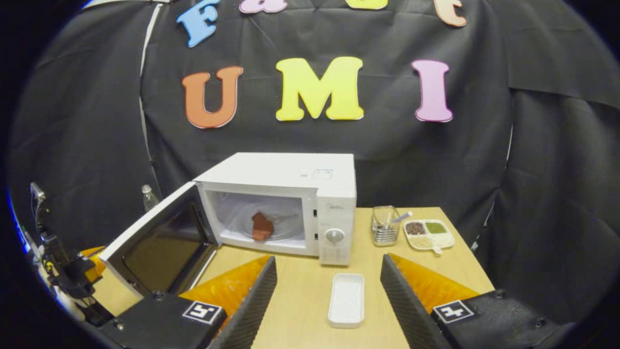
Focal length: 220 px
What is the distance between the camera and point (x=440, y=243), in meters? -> 0.557 meters
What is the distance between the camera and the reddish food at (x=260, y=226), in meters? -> 0.654 meters
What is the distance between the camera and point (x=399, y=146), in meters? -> 0.815 meters
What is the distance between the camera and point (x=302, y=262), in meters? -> 0.562 meters
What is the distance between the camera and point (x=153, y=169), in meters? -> 0.969 meters
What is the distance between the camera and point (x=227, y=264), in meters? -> 0.542 meters
